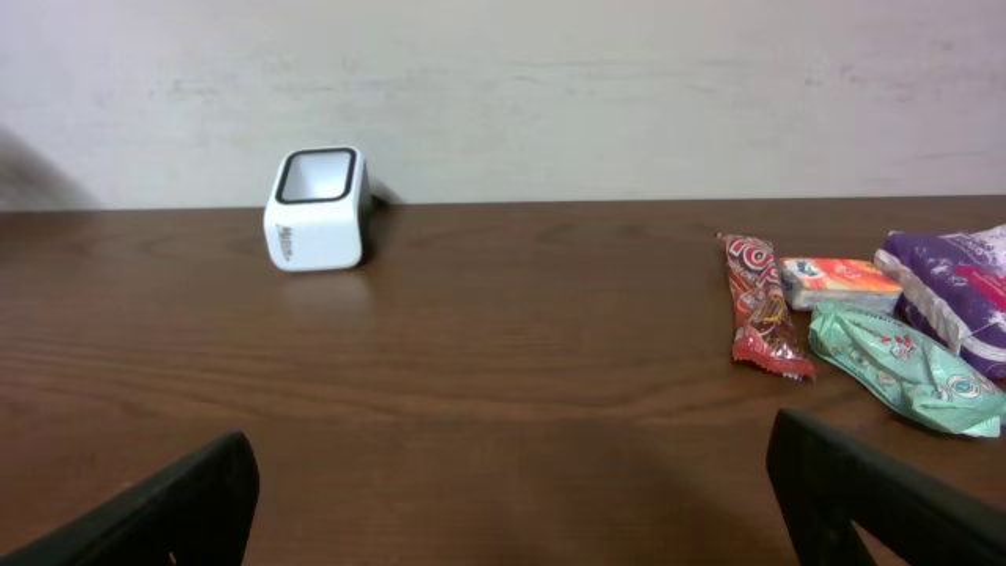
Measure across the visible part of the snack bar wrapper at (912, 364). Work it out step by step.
Physical size ≈ 4.6 cm
Edge pixels: (886, 403), (929, 339)
Size in pixels = √((929 - 886)² + (403 - 339)²) = 77 px
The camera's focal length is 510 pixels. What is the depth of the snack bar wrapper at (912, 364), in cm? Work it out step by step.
Depth = focal length × physical size / size in pixels = 510 × 4.6 / 77 = 30.5 cm
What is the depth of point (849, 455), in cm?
7.3
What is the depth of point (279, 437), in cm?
31.6
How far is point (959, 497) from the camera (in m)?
0.062
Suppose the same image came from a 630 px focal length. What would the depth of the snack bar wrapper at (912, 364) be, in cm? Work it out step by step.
Depth = focal length × physical size / size in pixels = 630 × 4.6 / 77 = 37.6 cm
